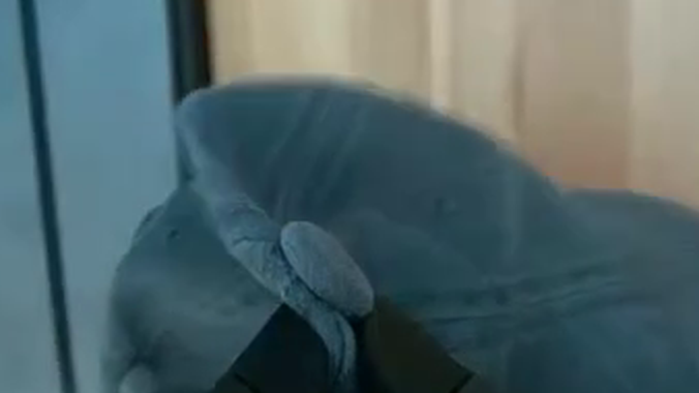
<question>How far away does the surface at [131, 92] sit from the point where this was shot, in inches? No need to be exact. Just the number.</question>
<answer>58</answer>
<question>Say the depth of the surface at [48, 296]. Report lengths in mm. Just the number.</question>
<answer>1685</answer>
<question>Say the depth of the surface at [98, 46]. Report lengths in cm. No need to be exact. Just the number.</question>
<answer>152</answer>
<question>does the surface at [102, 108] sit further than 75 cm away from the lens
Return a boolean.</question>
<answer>True</answer>
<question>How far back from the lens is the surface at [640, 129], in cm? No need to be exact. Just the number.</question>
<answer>32</answer>
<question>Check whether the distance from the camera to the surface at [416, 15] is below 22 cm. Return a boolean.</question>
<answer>False</answer>
